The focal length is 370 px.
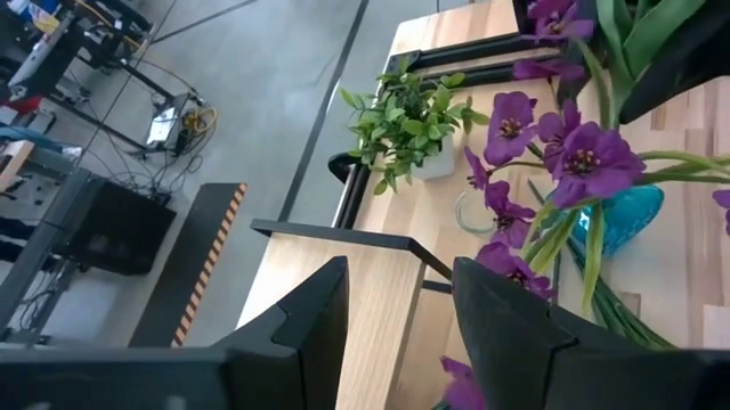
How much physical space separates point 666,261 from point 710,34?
24.4 centimetres

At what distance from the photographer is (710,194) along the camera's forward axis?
0.354 m

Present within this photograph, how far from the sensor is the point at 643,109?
20.0 cm

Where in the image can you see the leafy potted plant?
[411,119]

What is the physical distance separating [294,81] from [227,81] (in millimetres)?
861

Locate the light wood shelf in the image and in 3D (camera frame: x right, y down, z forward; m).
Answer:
[382,294], at (0.013, 0.075, 0.325)

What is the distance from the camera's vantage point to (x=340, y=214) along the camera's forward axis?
0.574 meters

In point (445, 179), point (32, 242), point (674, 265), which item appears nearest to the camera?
point (674, 265)

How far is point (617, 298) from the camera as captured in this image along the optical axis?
0.353 m

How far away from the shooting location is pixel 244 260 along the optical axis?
200.4 centimetres

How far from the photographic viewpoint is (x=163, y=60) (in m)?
3.870

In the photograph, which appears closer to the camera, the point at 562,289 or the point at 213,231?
the point at 562,289

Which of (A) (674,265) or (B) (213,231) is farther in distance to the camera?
(B) (213,231)

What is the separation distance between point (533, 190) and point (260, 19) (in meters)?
3.429

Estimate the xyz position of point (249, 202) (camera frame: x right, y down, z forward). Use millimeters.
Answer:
(-712, -40, 2209)

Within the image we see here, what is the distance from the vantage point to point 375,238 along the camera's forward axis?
1.098ft

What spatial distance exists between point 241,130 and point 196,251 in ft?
3.038

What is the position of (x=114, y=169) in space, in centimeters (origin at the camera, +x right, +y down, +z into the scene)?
(-214.1, -33.5, 308.8)

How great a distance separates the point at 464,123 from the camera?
0.469 m
